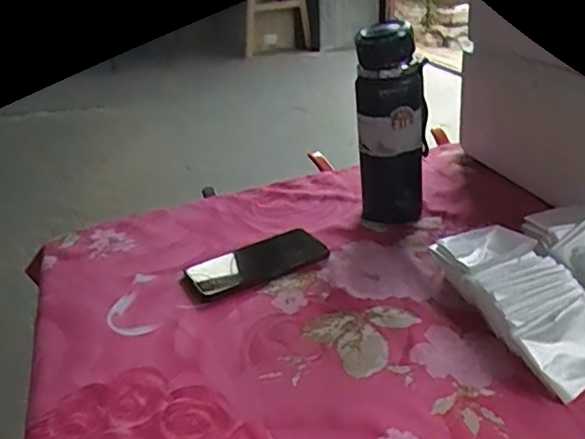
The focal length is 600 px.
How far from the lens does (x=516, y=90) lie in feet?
2.56

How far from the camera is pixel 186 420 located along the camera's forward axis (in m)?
0.51

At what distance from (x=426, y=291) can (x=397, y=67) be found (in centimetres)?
24.9

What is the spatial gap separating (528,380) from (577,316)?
0.234ft

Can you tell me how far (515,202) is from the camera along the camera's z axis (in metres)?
0.78

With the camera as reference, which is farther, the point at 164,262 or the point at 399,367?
the point at 164,262

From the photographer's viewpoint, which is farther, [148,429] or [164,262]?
[164,262]

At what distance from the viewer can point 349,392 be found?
1.689ft

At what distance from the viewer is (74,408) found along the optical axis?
526 mm

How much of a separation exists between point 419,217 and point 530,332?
0.27m

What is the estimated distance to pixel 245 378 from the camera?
53.6cm

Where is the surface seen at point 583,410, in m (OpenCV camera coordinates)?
(0.230, 0.151, 0.477)

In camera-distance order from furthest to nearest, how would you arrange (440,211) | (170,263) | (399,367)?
(440,211), (170,263), (399,367)

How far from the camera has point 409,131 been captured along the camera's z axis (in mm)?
692

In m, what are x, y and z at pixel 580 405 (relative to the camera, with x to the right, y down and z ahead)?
(0.230, 0.148, 0.480)

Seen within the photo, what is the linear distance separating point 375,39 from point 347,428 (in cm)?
41.3

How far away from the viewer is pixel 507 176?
2.753ft

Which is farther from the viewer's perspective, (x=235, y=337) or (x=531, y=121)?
(x=531, y=121)

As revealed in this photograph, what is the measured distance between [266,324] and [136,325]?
0.444 feet

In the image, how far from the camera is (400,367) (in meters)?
0.54

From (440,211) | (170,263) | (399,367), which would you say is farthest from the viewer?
(440,211)

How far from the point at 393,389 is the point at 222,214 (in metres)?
0.36

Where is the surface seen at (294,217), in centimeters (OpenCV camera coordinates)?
(0.3, -0.2, 79.7)
